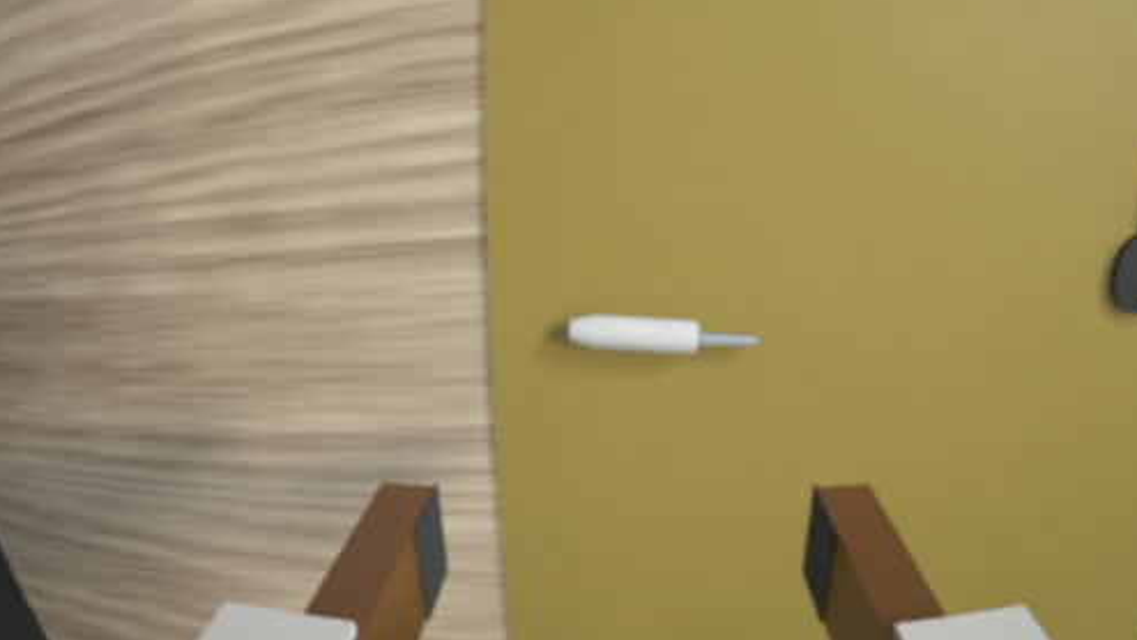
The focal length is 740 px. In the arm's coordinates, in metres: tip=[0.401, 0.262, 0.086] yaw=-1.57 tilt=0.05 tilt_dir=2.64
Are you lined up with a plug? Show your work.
Plug: at (650, 334)
Spot straight below the gripper: (633, 349)
Error right in the image ≈ 0.005 m
Error up in the image ≈ 0.008 m
Image right, in the arm's axes = (cos(yaw), sin(yaw)) = (cos(-1.57), sin(-1.57)) = (0.001, -1.000)
Image up, in the arm's axes = (-sin(yaw), cos(yaw)) = (1.000, 0.001)
Move = error right × image right + error up × image up = 0.005 × (0.001, -1.000) + 0.008 × (1.000, 0.001) = (0.008, -0.005) m
Goal = tip + move = (0.401, 0.262) + (0.008, -0.005) = (0.409, 0.257) m
Length of the move = √(0.008² + (-0.005)²) = 0.009 m
Lined up (within 0.02 m)? 0.009 < 0.02, so yes
